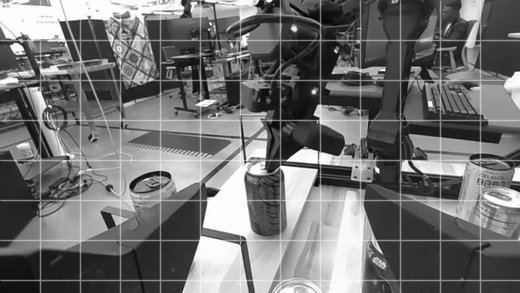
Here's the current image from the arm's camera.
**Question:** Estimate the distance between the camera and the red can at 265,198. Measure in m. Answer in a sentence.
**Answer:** Seen from the camera, the red can at 265,198 lies at a depth of 0.420 meters.

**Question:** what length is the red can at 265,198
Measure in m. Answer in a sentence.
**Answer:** In the real world, the longest dimension of the red can at 265,198 is about 0.127 meters.

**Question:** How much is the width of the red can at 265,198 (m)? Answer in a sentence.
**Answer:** To fit around the red can at 265,198, the fingers should spread 0.063 meters.

